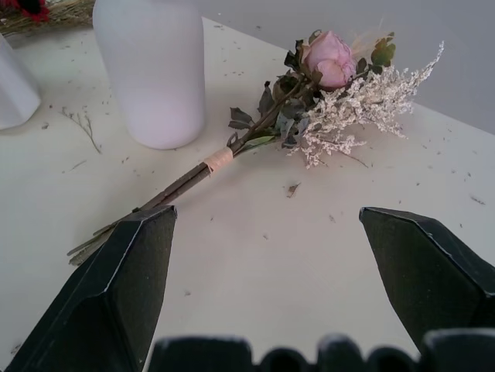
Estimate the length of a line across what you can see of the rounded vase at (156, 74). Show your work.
True size ≈ 7.1 cm
Edge pixels: (108, 74), (203, 74)
Size in pixels = 203 - 108 = 95 px
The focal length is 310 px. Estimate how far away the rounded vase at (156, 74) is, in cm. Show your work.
Depth = focal length * true size / size in pixels = 310 * 7.1 / 95 = 23.2 cm
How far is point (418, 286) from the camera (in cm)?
7.4
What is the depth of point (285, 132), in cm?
23.3
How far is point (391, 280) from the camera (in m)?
0.087
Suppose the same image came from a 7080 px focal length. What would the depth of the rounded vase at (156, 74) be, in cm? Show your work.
Depth = focal length * true size / size in pixels = 7080 * 7.1 / 95 = 529.1 cm
